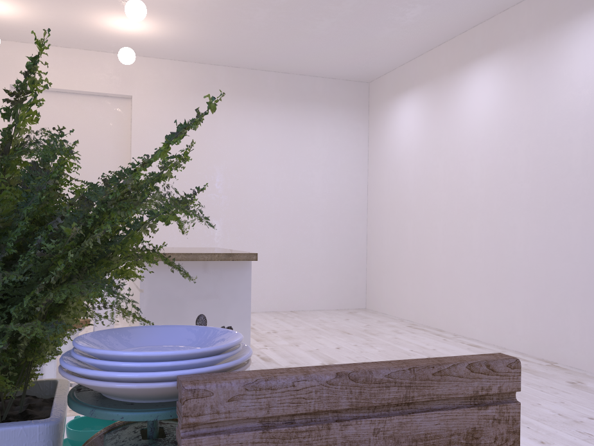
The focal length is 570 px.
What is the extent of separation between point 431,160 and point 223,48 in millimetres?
2529

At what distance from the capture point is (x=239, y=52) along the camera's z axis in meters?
6.26

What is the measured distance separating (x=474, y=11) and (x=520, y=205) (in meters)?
1.76

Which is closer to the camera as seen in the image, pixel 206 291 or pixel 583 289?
pixel 206 291

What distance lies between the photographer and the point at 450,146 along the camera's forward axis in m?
5.70

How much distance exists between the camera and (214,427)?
411mm

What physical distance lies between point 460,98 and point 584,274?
2209mm

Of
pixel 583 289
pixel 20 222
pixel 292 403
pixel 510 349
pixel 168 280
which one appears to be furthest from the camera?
pixel 510 349

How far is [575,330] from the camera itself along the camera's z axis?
4.16m

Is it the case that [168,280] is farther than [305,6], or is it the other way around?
[305,6]

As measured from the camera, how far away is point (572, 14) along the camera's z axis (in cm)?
427

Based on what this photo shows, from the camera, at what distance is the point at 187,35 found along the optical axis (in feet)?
18.8

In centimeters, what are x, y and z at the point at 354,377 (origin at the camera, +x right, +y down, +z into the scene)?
(5, 12, 44)

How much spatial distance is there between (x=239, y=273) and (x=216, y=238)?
11.0 feet

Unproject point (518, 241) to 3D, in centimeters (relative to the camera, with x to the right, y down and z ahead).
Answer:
(185, 15, 475)

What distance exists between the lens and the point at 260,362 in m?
4.22

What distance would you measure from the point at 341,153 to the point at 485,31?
2.50 m

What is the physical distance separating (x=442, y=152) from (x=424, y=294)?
1.51 m

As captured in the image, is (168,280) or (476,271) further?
(476,271)

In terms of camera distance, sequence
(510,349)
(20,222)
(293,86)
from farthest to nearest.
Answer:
(293,86) > (510,349) > (20,222)

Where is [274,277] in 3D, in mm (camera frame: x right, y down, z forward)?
(-274, 664, 6955)

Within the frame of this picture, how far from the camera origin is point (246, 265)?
344 cm

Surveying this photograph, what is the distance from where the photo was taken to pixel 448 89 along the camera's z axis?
5.75 m
